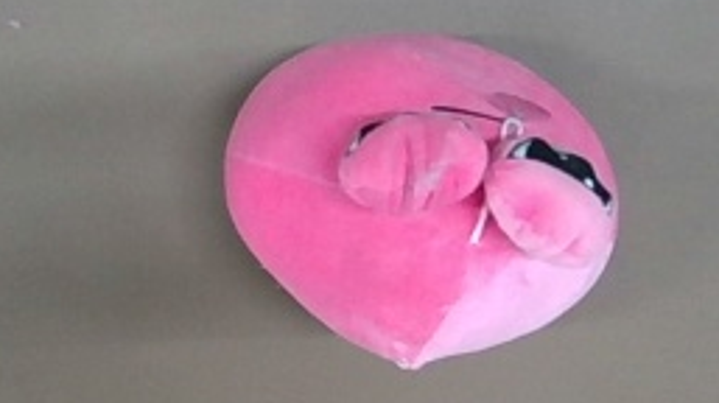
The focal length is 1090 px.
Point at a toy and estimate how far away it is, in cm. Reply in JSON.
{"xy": [423, 188], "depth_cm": 39.9}
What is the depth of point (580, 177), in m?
0.431
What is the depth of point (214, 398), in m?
0.619
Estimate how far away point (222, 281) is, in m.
0.606
